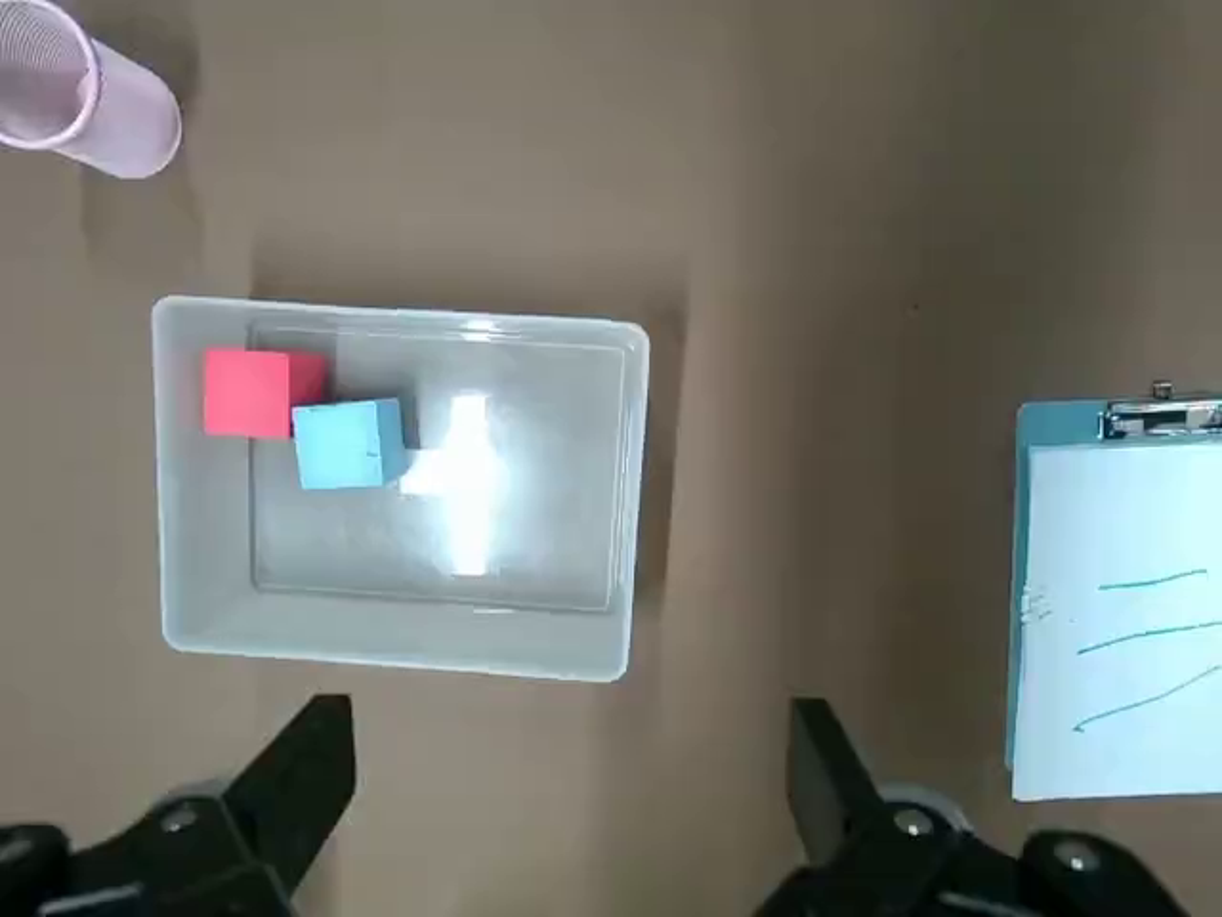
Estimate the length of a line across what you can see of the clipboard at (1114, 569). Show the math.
True size ≈ 33.3 cm
Opposite edges: (1114, 400), (1114, 797)
Size in the image = 797 − 400 = 397 px
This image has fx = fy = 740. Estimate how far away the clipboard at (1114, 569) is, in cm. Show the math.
Distance = focal length × true size ÷ size in the image = 740 × 33.3 ÷ 397 = 62.1 cm
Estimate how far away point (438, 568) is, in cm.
59.7
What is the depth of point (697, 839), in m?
0.63
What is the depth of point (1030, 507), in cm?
58.0
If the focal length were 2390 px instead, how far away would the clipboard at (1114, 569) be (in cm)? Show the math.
Distance = focal length × true size ÷ size in the image = 2390 × 33.3 ÷ 397 = 200.5 cm
